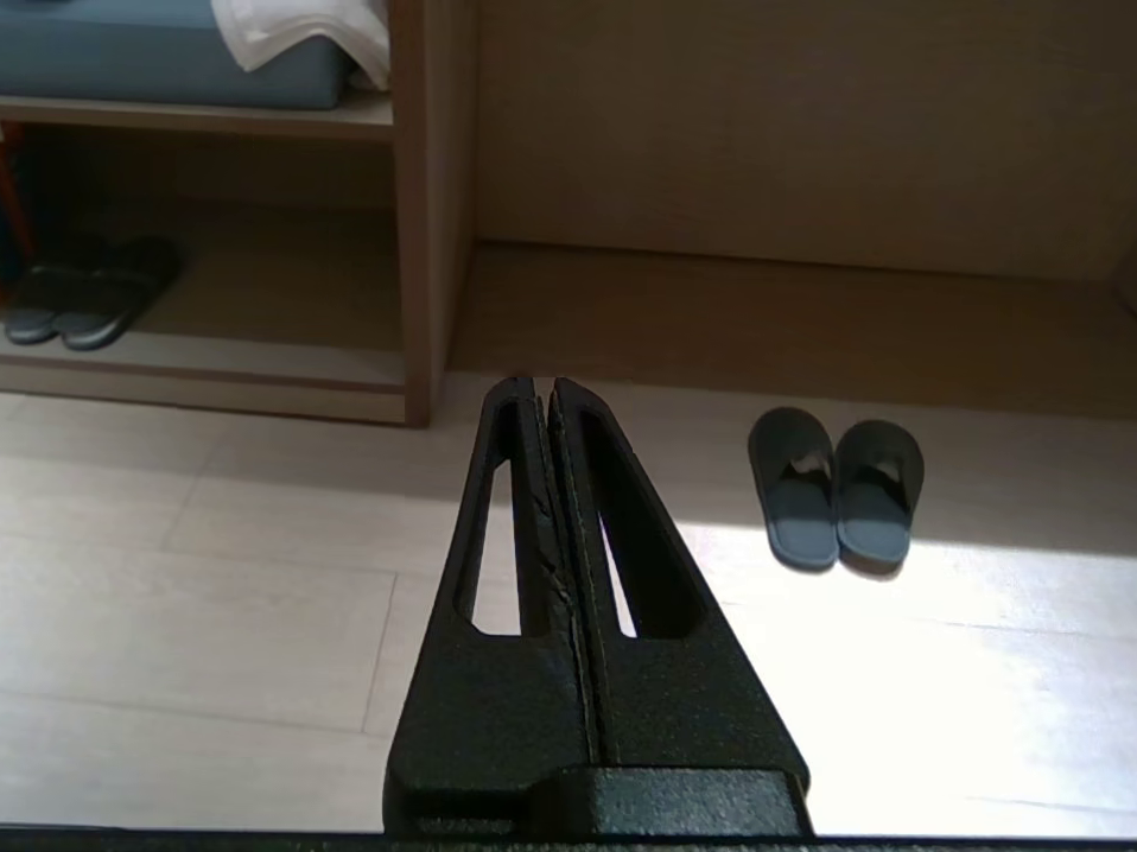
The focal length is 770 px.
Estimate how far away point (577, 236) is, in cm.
143.2
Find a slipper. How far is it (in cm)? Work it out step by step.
Pixel: (789, 438)
Edge pixels: (758, 491), (831, 487)
Size in pixels = sqrt((831 - 758)^2 + (491 - 487)^2) = 73 px
True size: about 9.2 cm
Depth = focal length * true size / size in pixels = 770 * 9.2 / 73 = 97.0 cm
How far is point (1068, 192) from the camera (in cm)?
127.0
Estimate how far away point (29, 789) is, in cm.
70.5
